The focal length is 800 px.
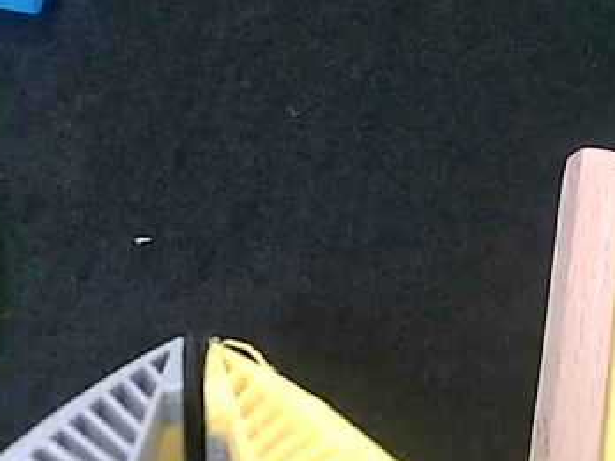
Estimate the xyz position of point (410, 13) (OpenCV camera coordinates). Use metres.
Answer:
(0.023, -0.049, 0.186)

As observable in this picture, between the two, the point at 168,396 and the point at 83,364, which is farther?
the point at 83,364

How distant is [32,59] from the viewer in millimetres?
171

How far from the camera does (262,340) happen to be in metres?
0.162

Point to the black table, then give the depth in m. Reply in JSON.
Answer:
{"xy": [308, 90], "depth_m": 0.177}

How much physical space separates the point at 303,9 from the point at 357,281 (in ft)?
0.207

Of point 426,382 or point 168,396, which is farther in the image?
point 426,382

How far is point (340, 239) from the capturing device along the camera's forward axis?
170 mm

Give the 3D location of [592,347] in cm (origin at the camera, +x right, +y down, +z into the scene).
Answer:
(5.8, 2.4, 17.0)

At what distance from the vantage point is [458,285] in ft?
0.560

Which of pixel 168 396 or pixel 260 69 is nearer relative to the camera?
pixel 168 396

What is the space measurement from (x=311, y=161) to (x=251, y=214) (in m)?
0.018

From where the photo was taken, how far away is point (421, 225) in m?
0.173

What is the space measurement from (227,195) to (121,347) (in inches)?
1.51

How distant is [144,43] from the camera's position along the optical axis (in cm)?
17.5

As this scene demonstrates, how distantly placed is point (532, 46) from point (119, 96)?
0.306 ft

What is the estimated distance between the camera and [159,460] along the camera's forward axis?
0.116 metres

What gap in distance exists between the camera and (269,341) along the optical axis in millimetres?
162
